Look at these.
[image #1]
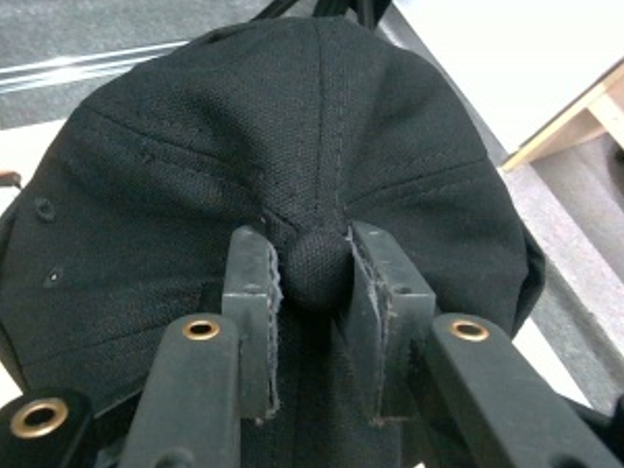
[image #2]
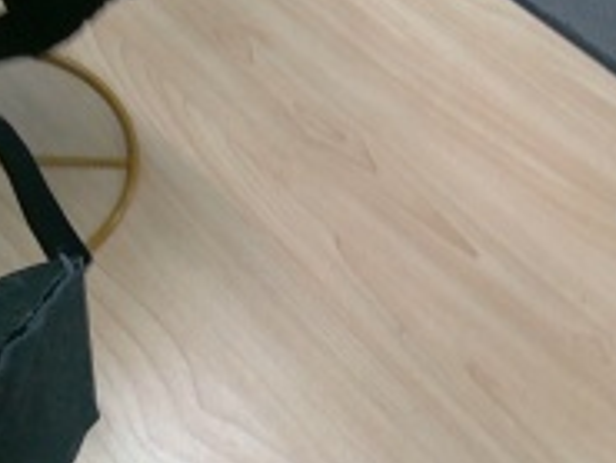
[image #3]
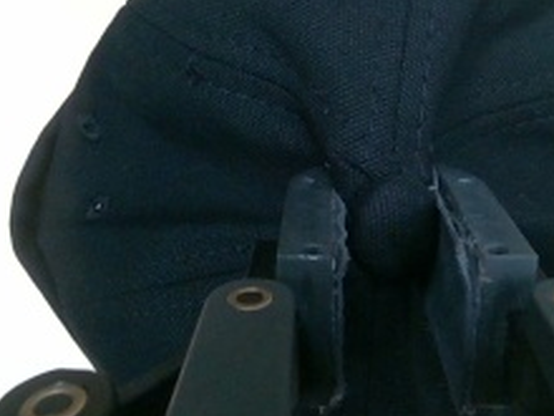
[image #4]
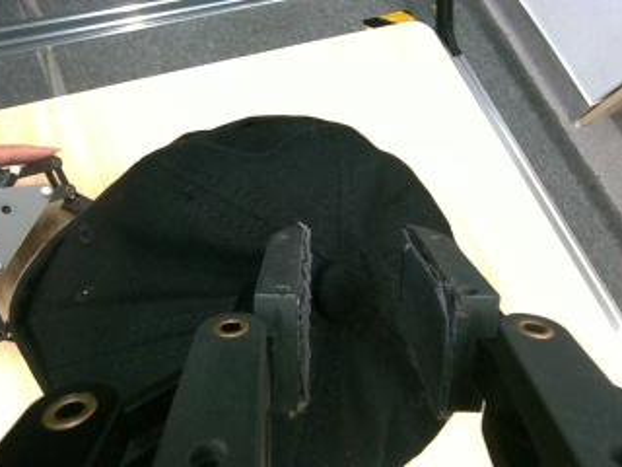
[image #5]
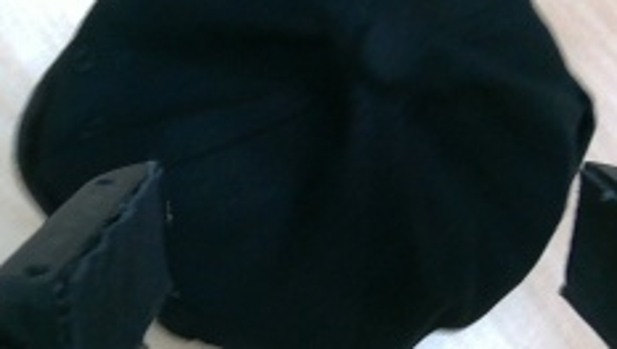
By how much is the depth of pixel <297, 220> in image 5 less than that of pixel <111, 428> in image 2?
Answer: 5.6 inches.
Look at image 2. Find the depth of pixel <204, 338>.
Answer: Approximately 13.0 inches.
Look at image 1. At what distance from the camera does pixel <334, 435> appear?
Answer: Approximately 4.1 inches.
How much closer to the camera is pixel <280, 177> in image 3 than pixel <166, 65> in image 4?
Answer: 40.9 inches.
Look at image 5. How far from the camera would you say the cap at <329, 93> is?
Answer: Approximately 5.7 inches.
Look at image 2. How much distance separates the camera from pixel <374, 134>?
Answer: Approximately 16.2 inches.
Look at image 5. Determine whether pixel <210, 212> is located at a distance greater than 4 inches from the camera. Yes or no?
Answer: Yes.
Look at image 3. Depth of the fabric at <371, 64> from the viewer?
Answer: Approximately 4.0 inches.
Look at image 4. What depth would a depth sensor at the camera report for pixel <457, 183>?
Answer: Approximately 17.7 inches.
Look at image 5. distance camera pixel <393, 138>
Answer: Approximately 5.8 inches.
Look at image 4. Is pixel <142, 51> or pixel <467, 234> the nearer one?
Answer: Pixel <467, 234>.
